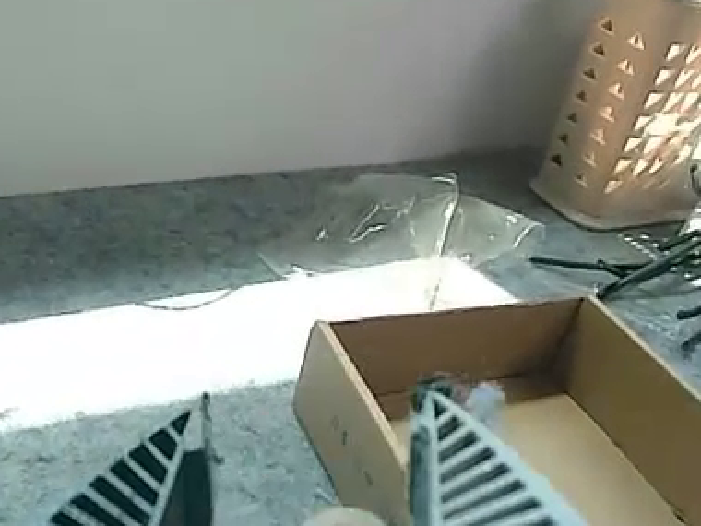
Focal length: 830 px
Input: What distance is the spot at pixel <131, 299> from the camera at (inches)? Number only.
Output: 16.5
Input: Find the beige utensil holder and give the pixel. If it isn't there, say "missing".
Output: <652, 74>
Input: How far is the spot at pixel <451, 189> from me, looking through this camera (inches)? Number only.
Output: 20.5
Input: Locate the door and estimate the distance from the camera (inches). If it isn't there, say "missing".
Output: missing
